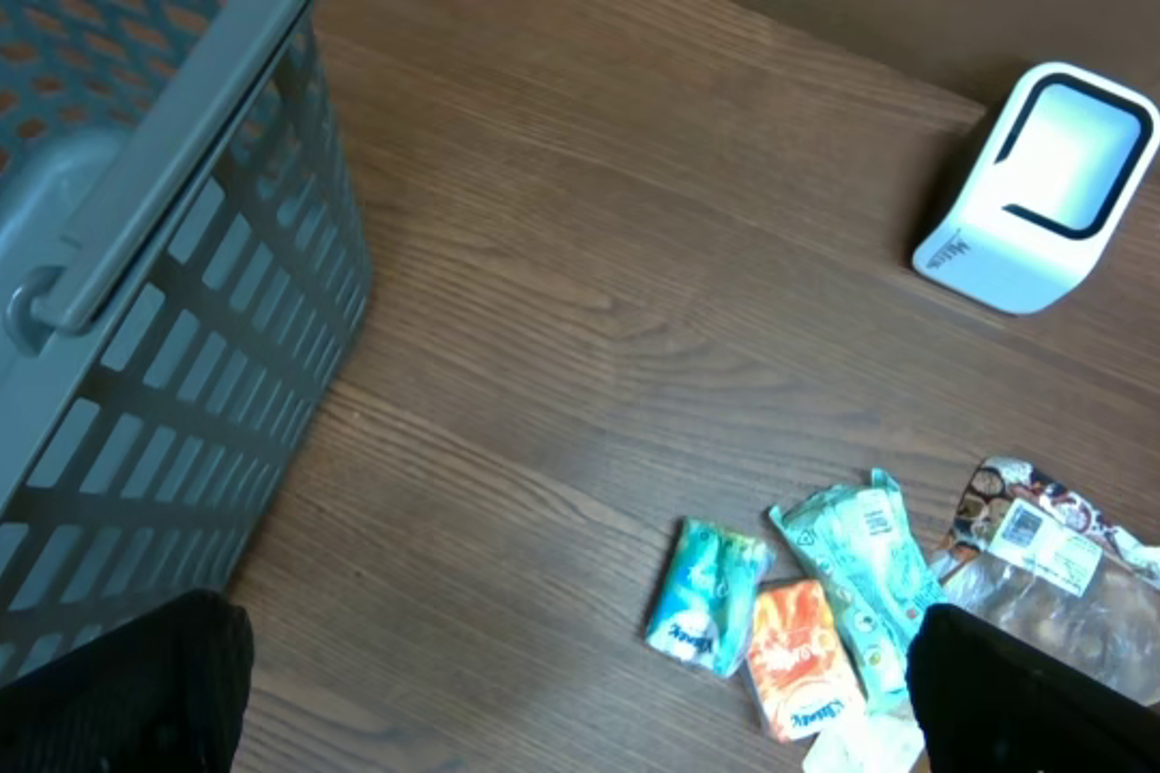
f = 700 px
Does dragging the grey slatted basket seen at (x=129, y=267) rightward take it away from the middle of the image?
No
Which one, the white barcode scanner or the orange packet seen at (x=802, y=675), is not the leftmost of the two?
The white barcode scanner
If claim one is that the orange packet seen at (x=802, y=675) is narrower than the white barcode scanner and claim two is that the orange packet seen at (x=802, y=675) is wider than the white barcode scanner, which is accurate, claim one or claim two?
Claim one
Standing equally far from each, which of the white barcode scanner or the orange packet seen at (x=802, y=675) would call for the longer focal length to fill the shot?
The orange packet
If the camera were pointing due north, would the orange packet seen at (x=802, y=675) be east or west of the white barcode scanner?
West
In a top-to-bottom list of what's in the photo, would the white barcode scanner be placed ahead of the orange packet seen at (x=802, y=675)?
Yes
